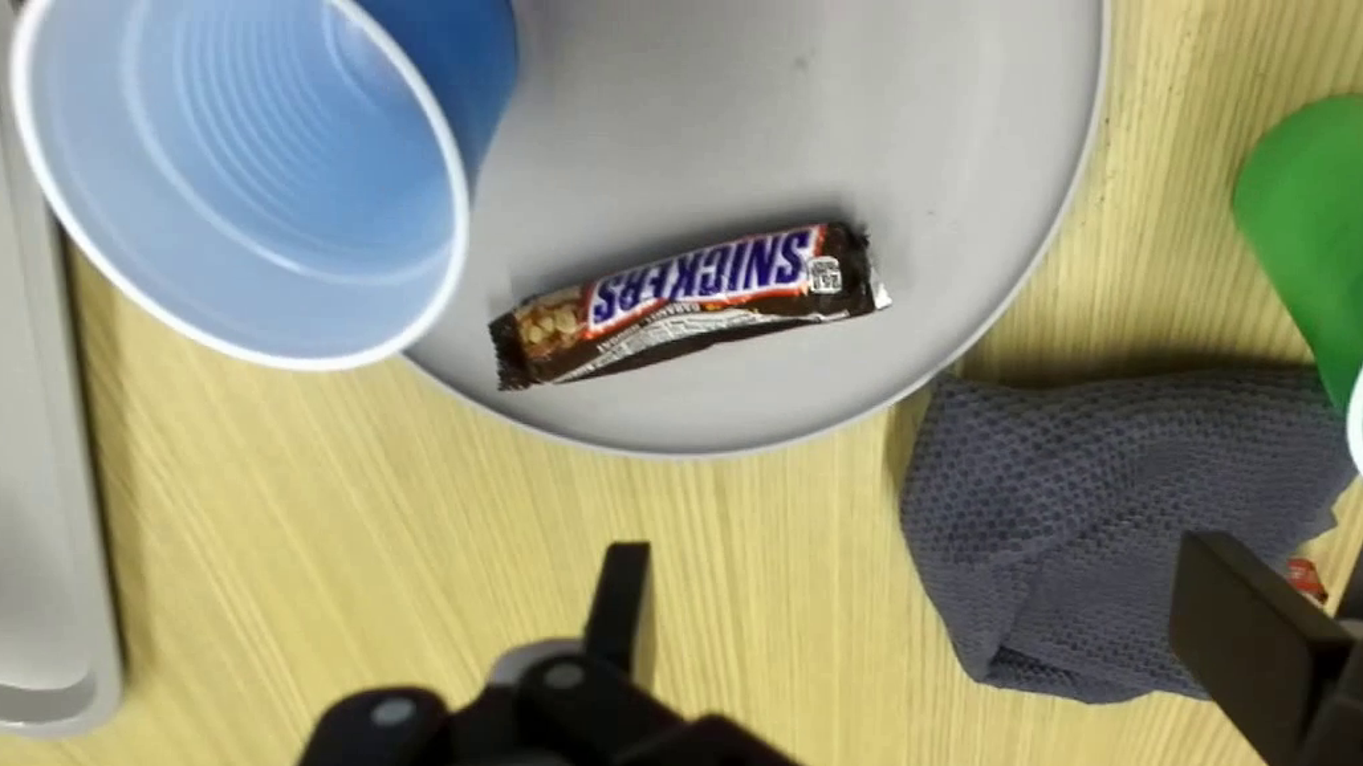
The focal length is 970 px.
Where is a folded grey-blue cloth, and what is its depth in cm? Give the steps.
Pixel: (1095, 532)
Endpoints: (907, 546), (1330, 529)
Apparent size = sqrt((1330 - 907)^2 + (546 - 529)^2) = 423 px
Actual size ≈ 17.6 cm
Distance = focal length * actual size / apparent size = 970 * 17.6 / 423 = 40.4 cm
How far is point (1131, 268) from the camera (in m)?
0.345
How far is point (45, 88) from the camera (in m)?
0.197
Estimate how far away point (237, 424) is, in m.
0.391
